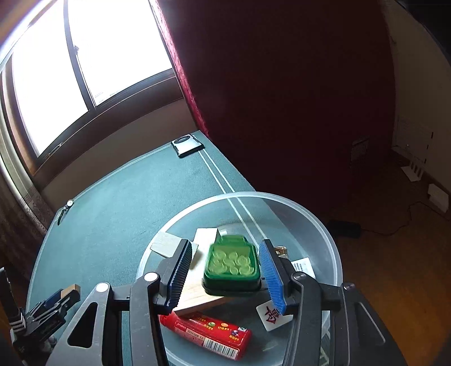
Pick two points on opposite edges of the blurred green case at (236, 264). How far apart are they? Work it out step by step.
Real size ≈ 3.4 cm
Endpoints: (205, 264), (259, 264)
Apparent size = 259 - 205 = 54 px
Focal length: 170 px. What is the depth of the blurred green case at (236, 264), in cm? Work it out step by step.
Depth = focal length * real size / apparent size = 170 * 3.4 / 54 = 10.7 cm
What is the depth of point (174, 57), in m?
0.436
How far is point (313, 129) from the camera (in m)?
0.645
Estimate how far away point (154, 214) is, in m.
0.308
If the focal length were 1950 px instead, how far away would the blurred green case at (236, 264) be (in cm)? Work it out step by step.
Depth = focal length * real size / apparent size = 1950 * 3.4 / 54 = 122.8 cm
